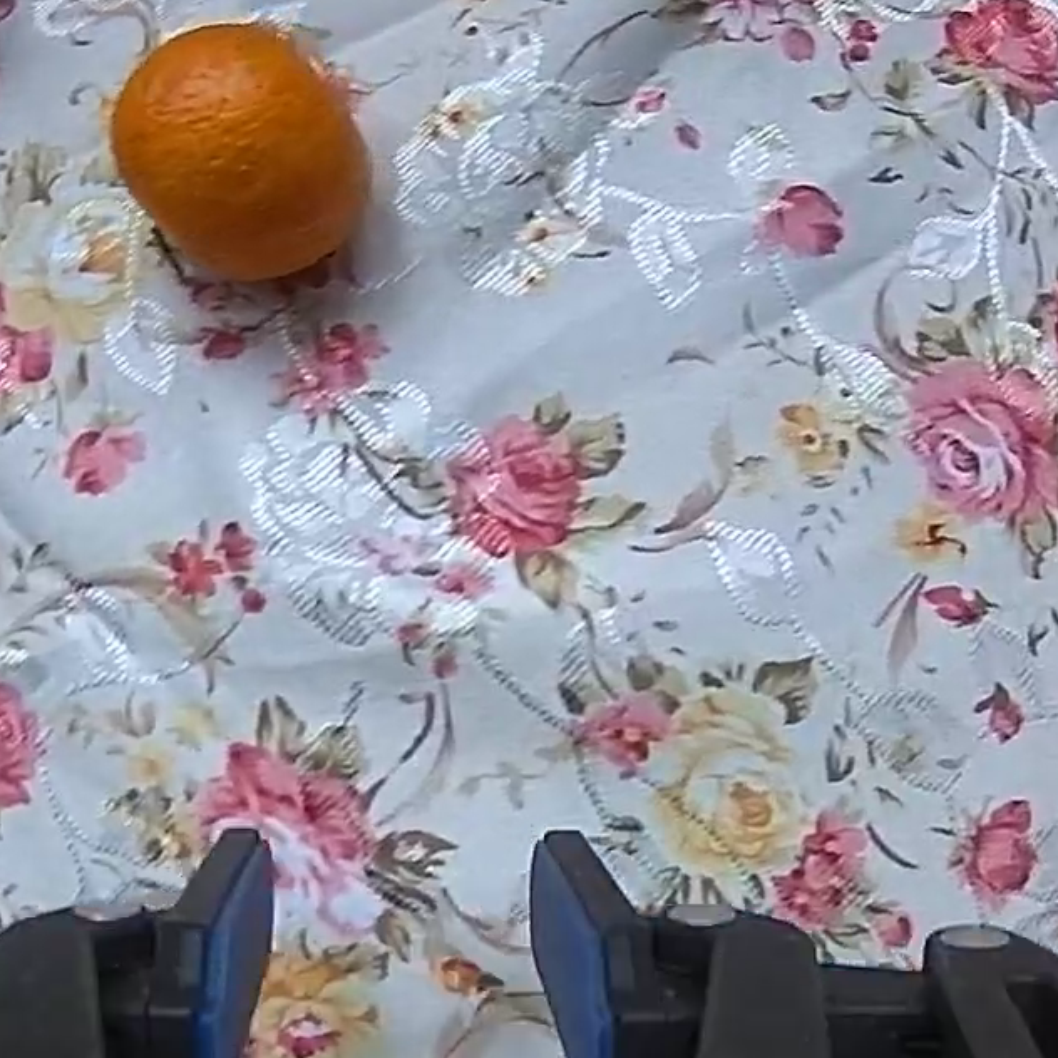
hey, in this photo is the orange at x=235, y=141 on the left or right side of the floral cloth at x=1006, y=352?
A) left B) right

A

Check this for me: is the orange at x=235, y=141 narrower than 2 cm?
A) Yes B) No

B

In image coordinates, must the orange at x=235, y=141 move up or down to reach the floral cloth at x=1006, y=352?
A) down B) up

A

